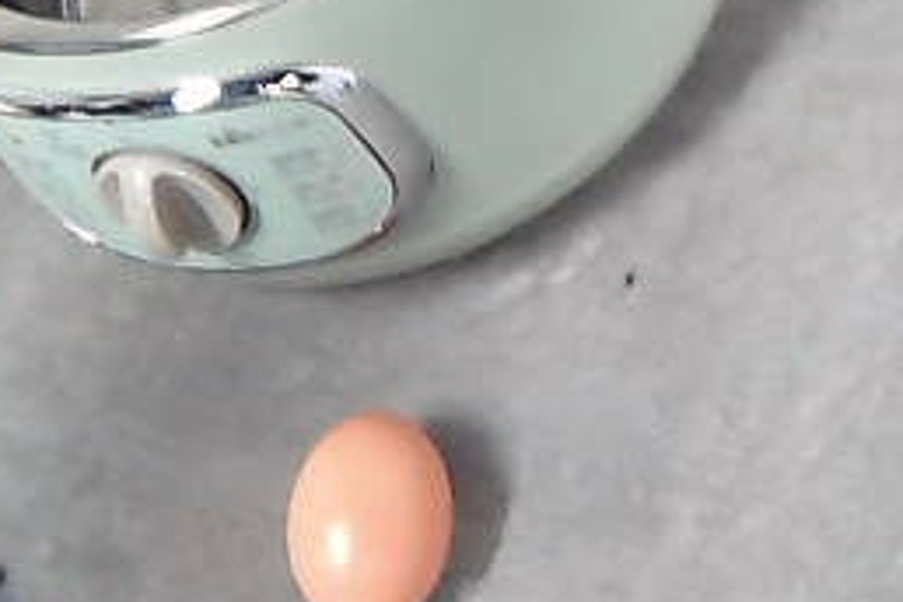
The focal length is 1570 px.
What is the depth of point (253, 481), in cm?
46.1
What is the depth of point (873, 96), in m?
0.459
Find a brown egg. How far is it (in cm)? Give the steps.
Pixel: (369, 512)
Opposite edges: (288, 521), (453, 521)
Size in pixels = 453 − 288 = 165 px
Actual size ≈ 4.3 cm
Distance = focal length × actual size ÷ size in pixels = 1570 × 4.3 ÷ 165 = 40.9 cm
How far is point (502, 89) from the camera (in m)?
0.404
